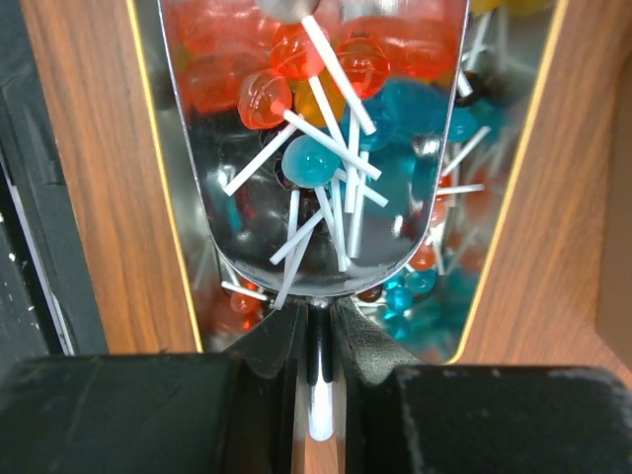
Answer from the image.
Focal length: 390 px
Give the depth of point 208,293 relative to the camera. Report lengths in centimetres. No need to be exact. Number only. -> 18
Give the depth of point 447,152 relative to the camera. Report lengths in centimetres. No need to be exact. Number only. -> 16
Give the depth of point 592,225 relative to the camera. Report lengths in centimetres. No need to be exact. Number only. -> 20
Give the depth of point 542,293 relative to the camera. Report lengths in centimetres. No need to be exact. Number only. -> 22
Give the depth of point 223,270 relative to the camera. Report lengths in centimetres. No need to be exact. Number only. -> 20
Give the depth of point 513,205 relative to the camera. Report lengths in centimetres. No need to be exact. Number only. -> 19
